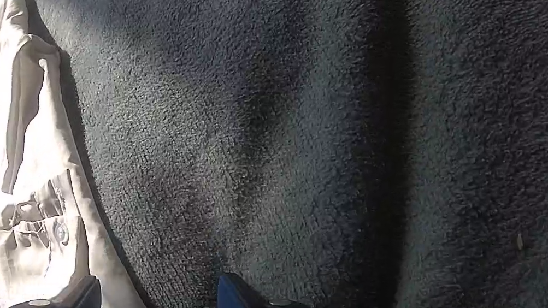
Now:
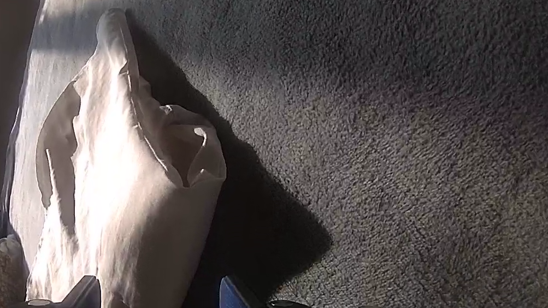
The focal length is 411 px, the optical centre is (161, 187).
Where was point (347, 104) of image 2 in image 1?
[128, 59]
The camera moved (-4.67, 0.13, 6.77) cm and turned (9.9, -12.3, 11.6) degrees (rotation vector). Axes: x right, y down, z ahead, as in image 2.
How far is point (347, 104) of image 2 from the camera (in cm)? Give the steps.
Match in image 1: (128, 59)
Lens distortion: too large to triangulate
Depth ≈ 12.8 cm
